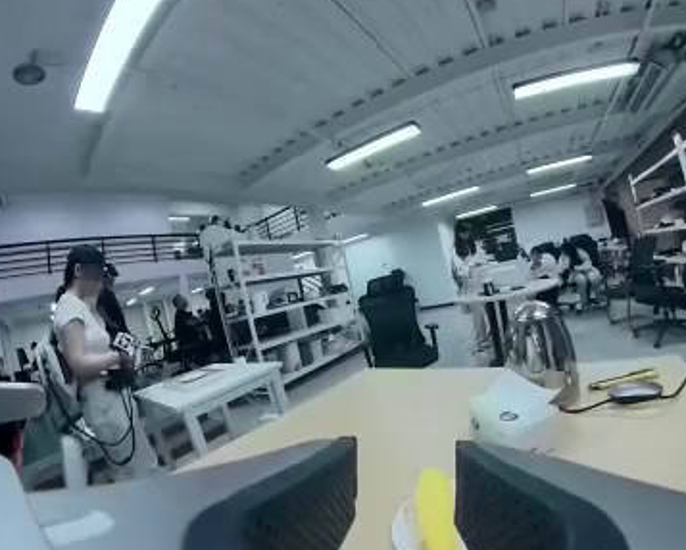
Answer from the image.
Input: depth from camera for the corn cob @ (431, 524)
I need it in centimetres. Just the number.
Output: 25
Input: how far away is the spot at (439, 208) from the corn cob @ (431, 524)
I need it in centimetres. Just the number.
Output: 510
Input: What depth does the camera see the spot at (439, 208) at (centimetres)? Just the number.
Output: 487
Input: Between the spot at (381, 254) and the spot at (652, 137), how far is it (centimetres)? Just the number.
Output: 501
